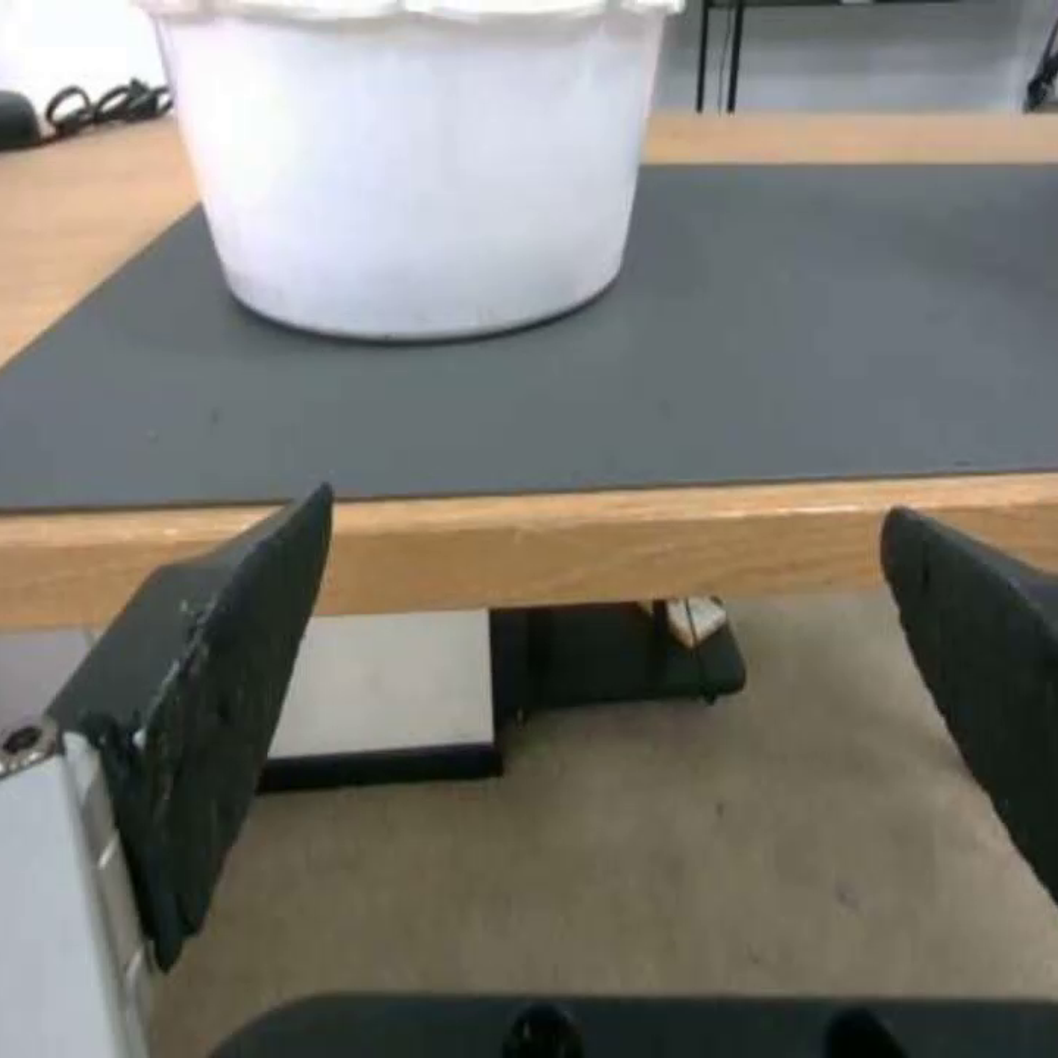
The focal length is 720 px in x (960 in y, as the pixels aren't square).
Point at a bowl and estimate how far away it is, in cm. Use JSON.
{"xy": [410, 160], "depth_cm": 25.2}
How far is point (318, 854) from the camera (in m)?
1.06
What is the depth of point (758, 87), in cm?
291.9
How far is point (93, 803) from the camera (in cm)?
7.4
